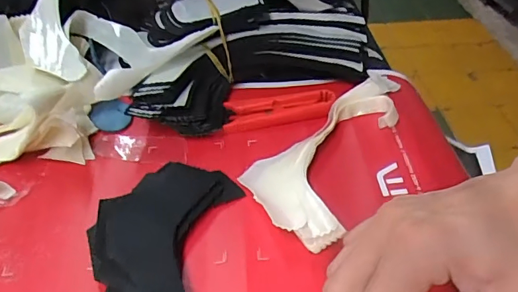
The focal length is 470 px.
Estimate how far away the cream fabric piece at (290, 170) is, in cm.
32.7
